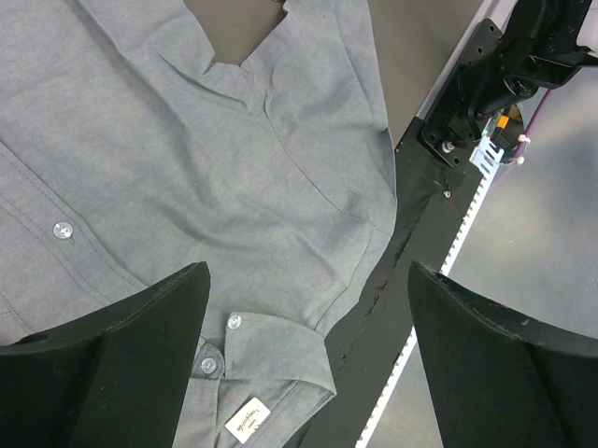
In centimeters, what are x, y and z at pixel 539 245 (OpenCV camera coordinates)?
(30.5, 2.8, 46.8)

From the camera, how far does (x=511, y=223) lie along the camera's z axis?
1.469 ft

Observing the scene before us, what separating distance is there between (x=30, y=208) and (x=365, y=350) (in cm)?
29.9

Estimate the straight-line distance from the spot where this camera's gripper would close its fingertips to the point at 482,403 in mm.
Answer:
79

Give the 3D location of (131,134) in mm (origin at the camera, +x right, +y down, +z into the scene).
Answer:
(-131, -68, 275)

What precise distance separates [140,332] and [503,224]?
452mm

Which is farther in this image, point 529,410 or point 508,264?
point 508,264

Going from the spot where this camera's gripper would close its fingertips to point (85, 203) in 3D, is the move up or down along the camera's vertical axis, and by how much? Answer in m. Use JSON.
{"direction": "up", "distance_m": 0.034}

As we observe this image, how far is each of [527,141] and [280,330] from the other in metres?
0.40

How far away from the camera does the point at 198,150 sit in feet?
0.94

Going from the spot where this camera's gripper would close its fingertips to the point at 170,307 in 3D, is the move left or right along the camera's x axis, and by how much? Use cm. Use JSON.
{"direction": "left", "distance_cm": 4.2}

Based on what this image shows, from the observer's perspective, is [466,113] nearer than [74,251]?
No

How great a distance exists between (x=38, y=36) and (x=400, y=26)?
13.27 inches

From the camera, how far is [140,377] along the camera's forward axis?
91mm

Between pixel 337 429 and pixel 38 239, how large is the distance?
0.957ft

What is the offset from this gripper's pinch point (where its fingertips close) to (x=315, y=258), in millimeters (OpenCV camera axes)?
(9, 10, 171)

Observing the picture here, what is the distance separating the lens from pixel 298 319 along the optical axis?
322 millimetres

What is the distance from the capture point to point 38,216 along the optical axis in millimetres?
250

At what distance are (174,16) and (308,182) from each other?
176 millimetres

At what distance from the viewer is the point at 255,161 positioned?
318 mm

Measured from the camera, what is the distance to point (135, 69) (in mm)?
271

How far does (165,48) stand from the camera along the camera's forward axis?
0.935 feet

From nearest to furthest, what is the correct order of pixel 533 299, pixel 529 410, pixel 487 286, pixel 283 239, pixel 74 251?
pixel 529 410, pixel 74 251, pixel 283 239, pixel 487 286, pixel 533 299

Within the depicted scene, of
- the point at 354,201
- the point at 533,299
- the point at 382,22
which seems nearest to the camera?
the point at 354,201

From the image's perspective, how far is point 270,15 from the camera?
1.100 ft

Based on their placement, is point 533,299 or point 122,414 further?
point 533,299

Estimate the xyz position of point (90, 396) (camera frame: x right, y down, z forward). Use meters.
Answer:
(-0.042, 0.034, 0.071)
